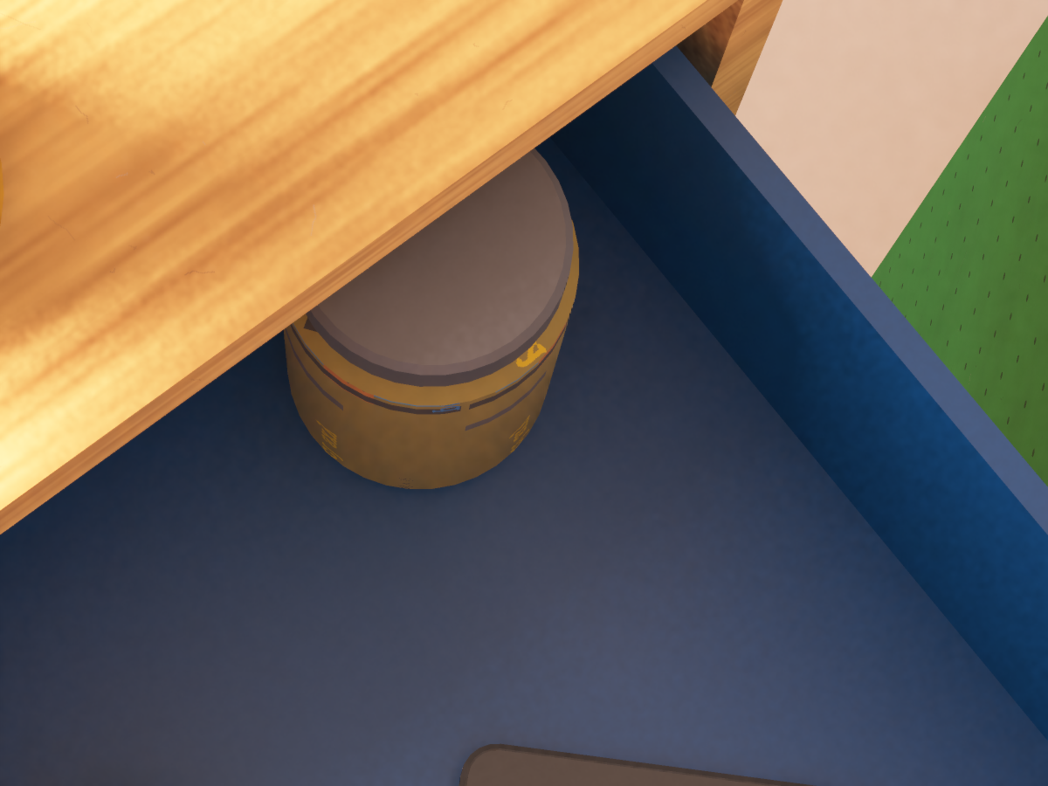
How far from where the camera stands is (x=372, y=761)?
2.296 feet

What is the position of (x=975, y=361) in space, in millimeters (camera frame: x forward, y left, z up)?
(1107, -200, 14)

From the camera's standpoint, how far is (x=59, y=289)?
563 mm

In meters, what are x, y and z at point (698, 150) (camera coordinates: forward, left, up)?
(0.649, -0.045, 0.063)

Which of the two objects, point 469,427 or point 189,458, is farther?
point 189,458

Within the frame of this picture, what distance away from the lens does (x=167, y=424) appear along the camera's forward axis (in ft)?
2.36

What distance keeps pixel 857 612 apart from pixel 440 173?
217 millimetres

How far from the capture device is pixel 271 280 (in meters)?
0.57

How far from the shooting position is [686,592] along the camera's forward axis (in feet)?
2.36

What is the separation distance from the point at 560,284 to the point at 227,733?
0.577ft

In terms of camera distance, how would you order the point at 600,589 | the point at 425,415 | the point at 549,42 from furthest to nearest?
the point at 600,589 > the point at 425,415 > the point at 549,42

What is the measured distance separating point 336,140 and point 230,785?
0.21 m

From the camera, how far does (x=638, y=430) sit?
0.73 m

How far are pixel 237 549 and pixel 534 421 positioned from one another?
0.09 meters

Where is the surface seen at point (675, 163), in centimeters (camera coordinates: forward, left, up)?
(67.1, -4.1, 6.2)

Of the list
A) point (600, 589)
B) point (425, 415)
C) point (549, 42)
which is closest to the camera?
point (549, 42)

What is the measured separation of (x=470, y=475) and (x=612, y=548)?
0.154 feet

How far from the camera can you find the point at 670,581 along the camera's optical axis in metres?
0.72

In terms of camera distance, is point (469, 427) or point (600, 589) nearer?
point (469, 427)

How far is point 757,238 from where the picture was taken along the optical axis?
65.3cm

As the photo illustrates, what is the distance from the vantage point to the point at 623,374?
0.73m

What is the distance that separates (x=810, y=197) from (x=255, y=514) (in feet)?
4.82
